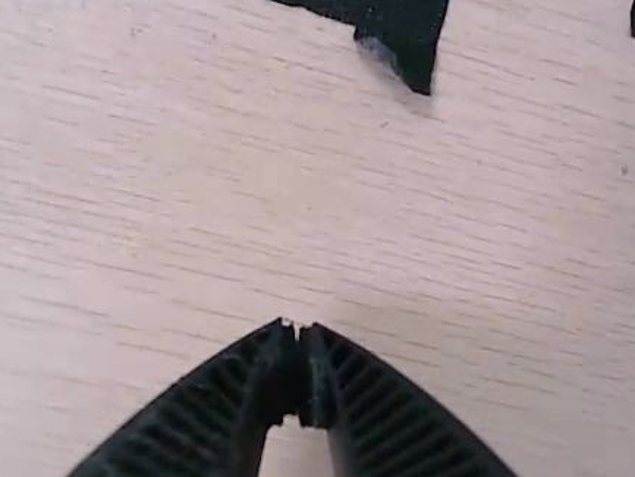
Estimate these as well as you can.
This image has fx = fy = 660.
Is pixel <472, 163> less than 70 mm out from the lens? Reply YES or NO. NO.
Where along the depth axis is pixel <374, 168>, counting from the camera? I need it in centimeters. Approximately 14.7 cm.
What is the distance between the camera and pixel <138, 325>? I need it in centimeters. Approximately 13.9 cm.
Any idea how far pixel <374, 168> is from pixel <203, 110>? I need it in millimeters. Approximately 39 mm.
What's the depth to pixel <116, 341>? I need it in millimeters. Approximately 138 mm.
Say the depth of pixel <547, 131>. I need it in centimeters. Approximately 15.1 cm.
